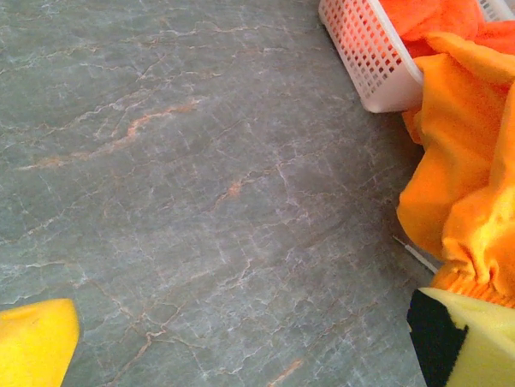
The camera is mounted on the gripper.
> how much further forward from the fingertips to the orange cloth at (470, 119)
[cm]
~24.0cm
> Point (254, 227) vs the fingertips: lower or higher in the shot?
higher
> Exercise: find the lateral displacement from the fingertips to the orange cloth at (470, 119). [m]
right: 0.213m
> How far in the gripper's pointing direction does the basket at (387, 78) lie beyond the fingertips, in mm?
~356mm
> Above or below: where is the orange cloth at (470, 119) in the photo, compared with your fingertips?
above
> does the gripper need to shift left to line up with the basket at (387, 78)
no
